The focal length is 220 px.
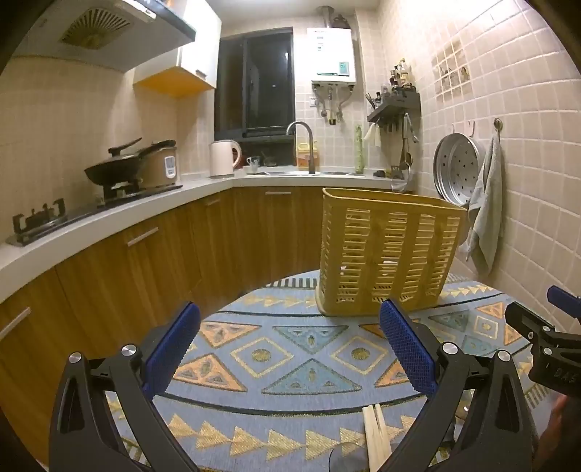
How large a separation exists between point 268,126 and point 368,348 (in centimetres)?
179.5

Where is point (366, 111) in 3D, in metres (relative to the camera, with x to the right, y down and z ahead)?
(0.594, -1.005, 1.459)

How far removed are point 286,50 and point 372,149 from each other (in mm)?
1144

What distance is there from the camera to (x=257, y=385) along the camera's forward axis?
0.168 metres

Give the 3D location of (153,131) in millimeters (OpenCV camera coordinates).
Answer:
(-912, -725, 1143)

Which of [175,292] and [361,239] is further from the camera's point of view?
[175,292]

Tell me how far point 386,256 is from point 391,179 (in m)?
1.082

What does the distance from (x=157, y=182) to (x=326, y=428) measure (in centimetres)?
124.7

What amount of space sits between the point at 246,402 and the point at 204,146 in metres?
1.784

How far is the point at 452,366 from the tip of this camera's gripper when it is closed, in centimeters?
9.7

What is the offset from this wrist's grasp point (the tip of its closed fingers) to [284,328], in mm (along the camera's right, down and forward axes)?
(-7, 66, 111)

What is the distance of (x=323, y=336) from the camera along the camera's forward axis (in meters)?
0.230

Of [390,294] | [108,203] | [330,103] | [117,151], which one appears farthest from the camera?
[330,103]

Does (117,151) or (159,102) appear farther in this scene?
(159,102)

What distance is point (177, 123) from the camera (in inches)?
55.01

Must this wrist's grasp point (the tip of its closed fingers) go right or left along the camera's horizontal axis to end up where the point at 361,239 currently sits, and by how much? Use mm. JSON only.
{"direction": "right", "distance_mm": 75}

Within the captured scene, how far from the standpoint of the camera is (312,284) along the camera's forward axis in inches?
12.99

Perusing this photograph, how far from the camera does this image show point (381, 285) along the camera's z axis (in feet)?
0.812

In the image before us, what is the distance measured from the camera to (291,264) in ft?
4.433

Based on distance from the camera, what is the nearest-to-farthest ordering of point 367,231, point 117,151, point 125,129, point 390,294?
point 367,231
point 390,294
point 117,151
point 125,129

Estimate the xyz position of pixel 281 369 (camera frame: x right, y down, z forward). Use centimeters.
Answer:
(-0.9, 12.2, 18.7)

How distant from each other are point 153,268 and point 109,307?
0.705 feet

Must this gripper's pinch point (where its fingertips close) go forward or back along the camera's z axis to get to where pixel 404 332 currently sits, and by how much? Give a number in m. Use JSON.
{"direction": "back", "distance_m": 0.050}

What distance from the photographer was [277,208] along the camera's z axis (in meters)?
1.234

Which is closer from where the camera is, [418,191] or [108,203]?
[108,203]

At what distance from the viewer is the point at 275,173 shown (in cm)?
156.8

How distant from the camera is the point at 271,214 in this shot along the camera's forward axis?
1.251 meters
